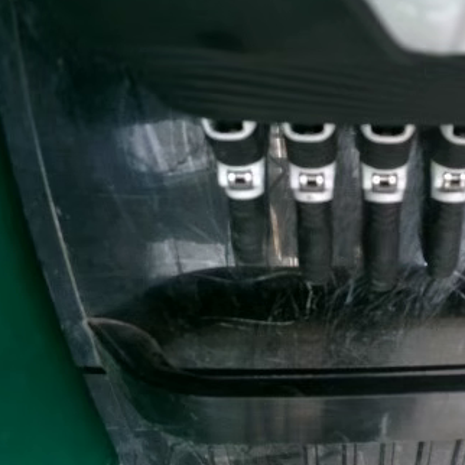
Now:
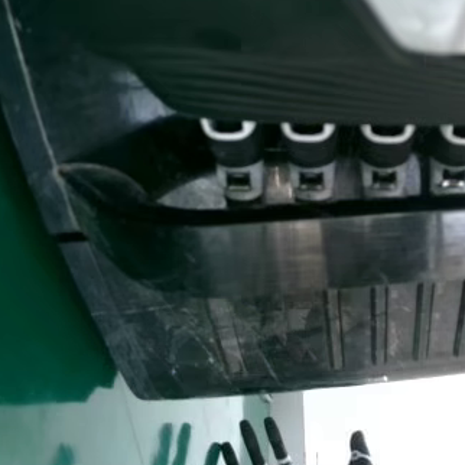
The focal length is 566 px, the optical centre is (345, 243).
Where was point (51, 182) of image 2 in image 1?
[80, 329]
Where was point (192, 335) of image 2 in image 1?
[190, 451]
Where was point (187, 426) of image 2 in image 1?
out of view
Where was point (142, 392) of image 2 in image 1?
out of view
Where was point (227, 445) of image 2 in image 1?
out of view
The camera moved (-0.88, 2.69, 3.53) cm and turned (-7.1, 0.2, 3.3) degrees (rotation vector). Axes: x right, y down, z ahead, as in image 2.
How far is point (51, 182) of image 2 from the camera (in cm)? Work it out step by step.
Same point in image 1: (80, 329)
Lens distortion: too large to triangulate
Estimated depth ~ 13.9 cm
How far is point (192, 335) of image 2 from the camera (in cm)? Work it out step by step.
Same point in image 1: (190, 451)
Lens distortion: too large to triangulate
Estimated depth ~ 18.6 cm
